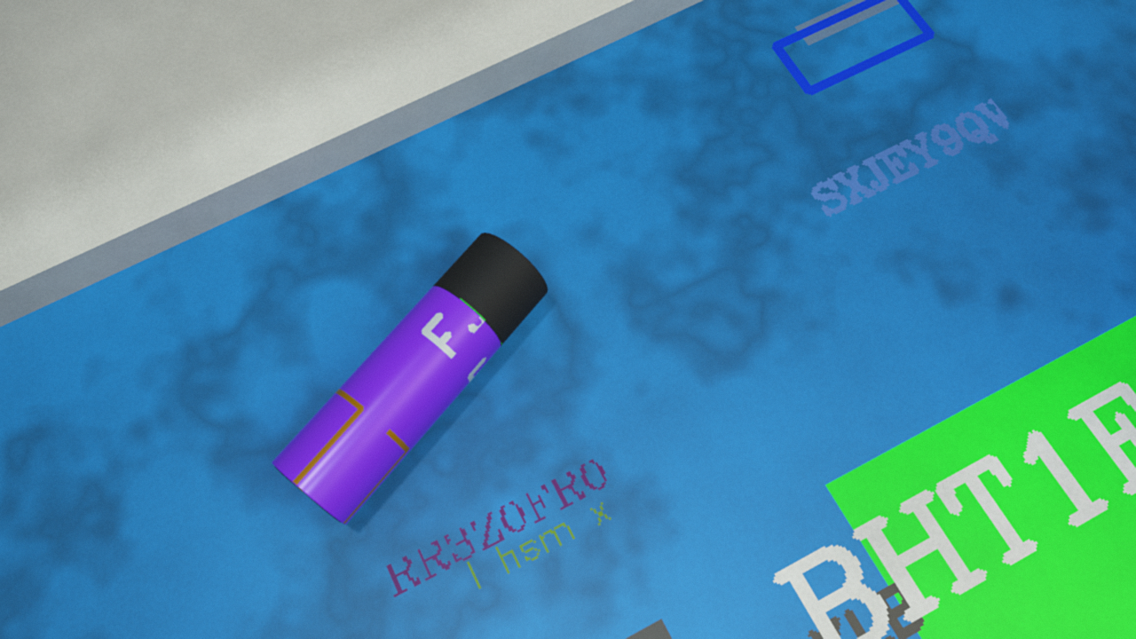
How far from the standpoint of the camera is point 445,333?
0.205 metres

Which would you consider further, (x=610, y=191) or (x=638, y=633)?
(x=610, y=191)

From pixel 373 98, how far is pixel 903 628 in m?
0.175

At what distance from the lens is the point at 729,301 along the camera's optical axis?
0.229 m

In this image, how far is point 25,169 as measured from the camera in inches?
9.13

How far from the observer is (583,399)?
0.723ft

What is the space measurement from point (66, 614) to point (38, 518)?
0.077 feet

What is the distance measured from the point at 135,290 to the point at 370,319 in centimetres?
6.0

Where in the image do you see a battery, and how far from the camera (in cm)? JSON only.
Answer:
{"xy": [412, 377], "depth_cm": 20.2}

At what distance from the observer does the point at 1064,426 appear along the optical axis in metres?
0.215

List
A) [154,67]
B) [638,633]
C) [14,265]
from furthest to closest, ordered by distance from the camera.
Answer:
[154,67], [14,265], [638,633]

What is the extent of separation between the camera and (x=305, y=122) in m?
0.235

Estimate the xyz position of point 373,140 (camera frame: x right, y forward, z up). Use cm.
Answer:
(-5.0, 24.2, 4.6)

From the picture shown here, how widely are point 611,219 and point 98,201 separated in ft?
0.412

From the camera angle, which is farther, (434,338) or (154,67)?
(154,67)

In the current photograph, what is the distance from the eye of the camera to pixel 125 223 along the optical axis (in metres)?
0.226

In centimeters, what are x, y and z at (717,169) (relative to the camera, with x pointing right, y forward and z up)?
(3.9, 24.2, 3.9)

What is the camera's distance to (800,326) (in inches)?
8.88
